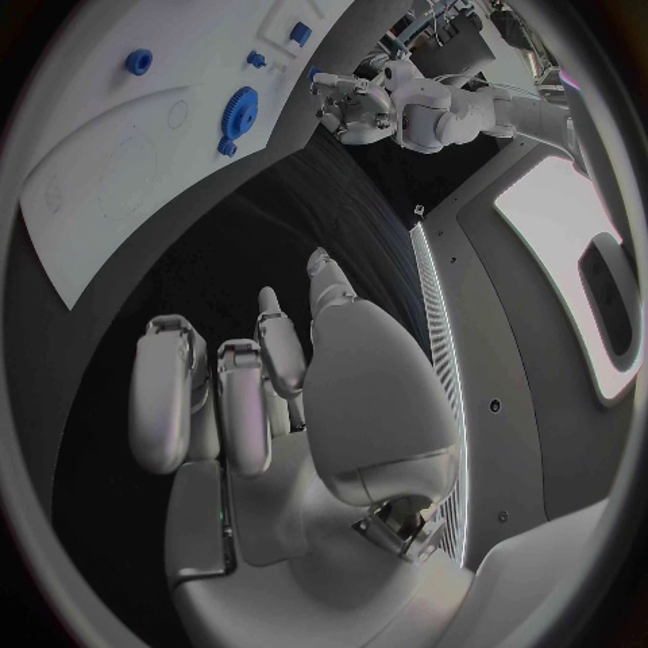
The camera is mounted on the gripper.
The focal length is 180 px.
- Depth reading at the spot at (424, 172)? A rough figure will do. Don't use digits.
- two hundred thirty-eight centimetres
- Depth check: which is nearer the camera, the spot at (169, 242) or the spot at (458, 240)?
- the spot at (169, 242)
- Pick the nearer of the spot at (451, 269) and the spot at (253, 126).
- the spot at (253, 126)
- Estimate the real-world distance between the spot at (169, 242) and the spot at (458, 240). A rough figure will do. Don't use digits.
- two hundred eighty-five centimetres
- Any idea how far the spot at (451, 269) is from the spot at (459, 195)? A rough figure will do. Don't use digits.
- one hundred forty-five centimetres
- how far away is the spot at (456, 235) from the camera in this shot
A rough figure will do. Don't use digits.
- two hundred centimetres
